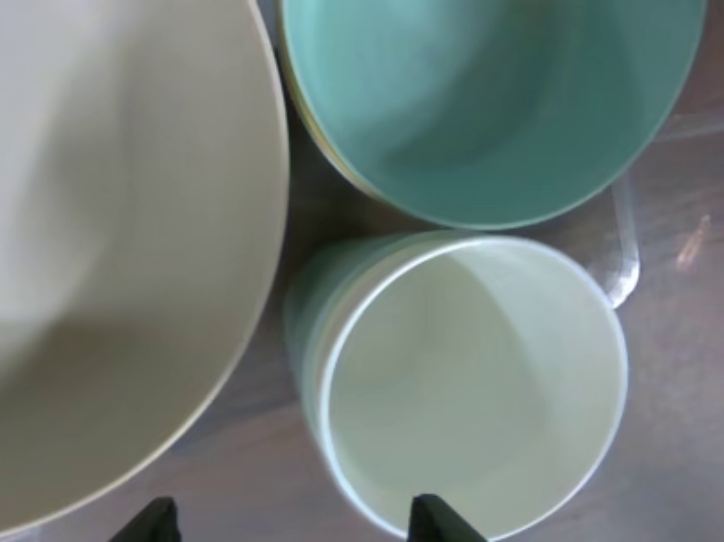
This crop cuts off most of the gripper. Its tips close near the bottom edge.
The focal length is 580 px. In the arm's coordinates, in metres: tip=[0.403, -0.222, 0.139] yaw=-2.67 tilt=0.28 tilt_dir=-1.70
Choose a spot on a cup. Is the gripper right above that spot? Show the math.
Cup: pixel (400, 384)
Going straight down, the gripper lands at: (242, 324)
Gap right in the picture ≈ 0.061 m
Gap up in the picture ≈ -0.021 m
Picture right, in the arm's axes = (cos(yaw), sin(yaw)) = (cos(-2.67), sin(-2.67)) = (-0.891, -0.454)
Picture up, in the arm's axes = (-sin(yaw), cos(yaw)) = (0.454, -0.891)
Move = gap right × picture right + gap up × picture up = 0.061 × (-0.891, -0.454) + (-0.021) × (0.454, -0.891) = (-0.064, -0.009) m
New position = tip + move = (0.403, -0.222) + (-0.064, -0.009) = (0.339, -0.231) m
Distance to move = √((-0.064)² + (-0.009)²) = 0.065 m
Lined up (within 0.02 m)? 0.065 ≥ 0.02, so no
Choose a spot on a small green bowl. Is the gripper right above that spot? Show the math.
Small green bowl: pixel (484, 104)
Going straight down, the gripper lands at: (242, 324)
Gap right in the picture ≈ 0.083 m
Gap up in the picture ≈ 0.084 m
Picture right, in the arm's axes = (cos(yaw), sin(yaw)) = (cos(-2.67), sin(-2.67)) = (-0.891, -0.454)
Picture up, in the arm's axes = (-sin(yaw), cos(yaw)) = (0.454, -0.891)
Move = gap right × picture right + gap up × picture up = 0.083 × (-0.891, -0.454) + 0.084 × (0.454, -0.891) = (-0.036, -0.113) m
New position = tip + move = (0.403, -0.222) + (-0.036, -0.113) = (0.367, -0.335) m
Distance to move = √((-0.036)² + (-0.113)²) = 0.119 m
Lined up (within 0.02 m)? 0.119 ≥ 0.02, so no
